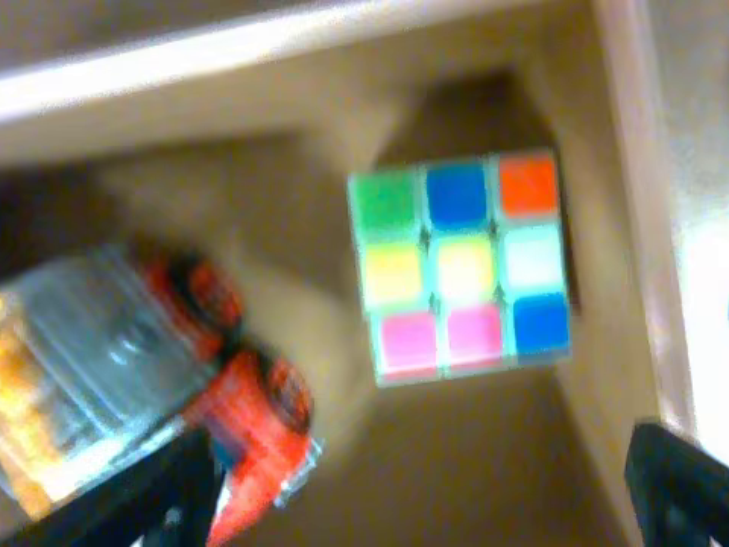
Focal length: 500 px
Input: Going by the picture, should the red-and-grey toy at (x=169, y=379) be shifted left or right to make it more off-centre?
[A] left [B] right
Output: A
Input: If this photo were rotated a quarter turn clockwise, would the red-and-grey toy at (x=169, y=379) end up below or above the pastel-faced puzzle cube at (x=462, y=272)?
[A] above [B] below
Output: A
